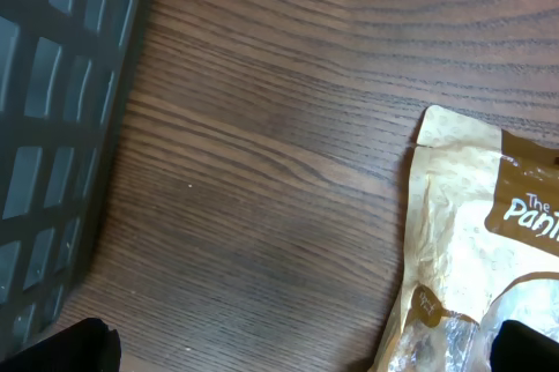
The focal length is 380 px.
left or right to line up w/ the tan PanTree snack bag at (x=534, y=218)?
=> right
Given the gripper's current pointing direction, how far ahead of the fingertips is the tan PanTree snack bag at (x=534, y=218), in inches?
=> 3.9 in
